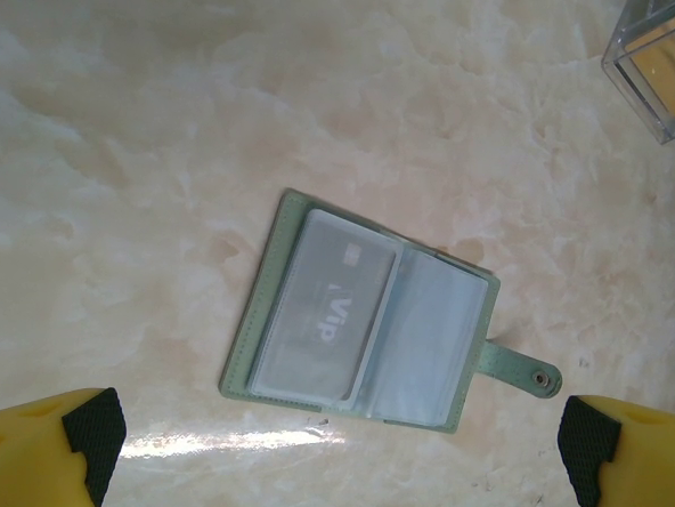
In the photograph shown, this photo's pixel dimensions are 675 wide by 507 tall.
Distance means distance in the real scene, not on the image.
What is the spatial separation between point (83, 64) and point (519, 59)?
0.827 ft

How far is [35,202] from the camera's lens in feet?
0.571

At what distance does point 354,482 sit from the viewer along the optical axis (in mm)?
259

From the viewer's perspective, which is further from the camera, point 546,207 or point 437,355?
point 546,207

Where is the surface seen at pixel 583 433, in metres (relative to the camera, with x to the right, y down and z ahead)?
(0.048, 0.035, 0.086)

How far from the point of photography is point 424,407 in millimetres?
269

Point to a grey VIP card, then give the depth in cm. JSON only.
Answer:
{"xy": [323, 315], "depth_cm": 23.1}

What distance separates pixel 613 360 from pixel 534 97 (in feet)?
0.761

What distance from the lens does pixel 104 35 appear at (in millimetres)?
179

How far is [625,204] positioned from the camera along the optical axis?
0.361 m

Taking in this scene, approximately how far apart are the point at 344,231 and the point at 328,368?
0.236ft

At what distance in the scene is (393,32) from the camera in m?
0.243

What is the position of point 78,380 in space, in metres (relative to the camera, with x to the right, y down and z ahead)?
(-0.109, 0.053, 0.187)

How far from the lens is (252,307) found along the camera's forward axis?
0.217m

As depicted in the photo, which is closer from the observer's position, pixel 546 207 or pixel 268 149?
pixel 268 149

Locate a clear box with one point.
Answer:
(633,87)

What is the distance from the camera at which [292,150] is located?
0.729ft

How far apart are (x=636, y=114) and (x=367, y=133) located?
256mm

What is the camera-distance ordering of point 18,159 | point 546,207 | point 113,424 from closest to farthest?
1. point 113,424
2. point 18,159
3. point 546,207
